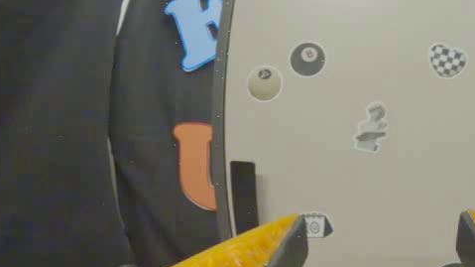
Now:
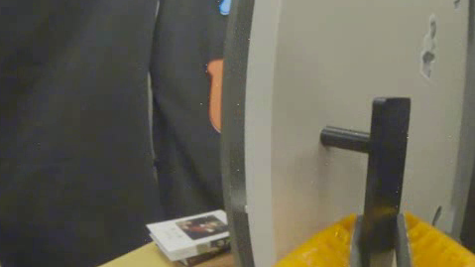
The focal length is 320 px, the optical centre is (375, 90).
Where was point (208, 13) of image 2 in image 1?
[169, 69]
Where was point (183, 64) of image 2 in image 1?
[145, 126]
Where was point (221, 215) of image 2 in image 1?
out of view
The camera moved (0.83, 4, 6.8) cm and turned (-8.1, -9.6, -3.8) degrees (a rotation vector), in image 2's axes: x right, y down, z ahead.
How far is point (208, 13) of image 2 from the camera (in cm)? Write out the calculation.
Same point in image 1: (169, 69)
Lens distortion: too large to triangulate
Depth by eye ≈ 100.3 cm
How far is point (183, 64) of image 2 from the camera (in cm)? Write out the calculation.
Same point in image 1: (145, 126)
Lens distortion: too large to triangulate
Depth by eye ≈ 100.2 cm
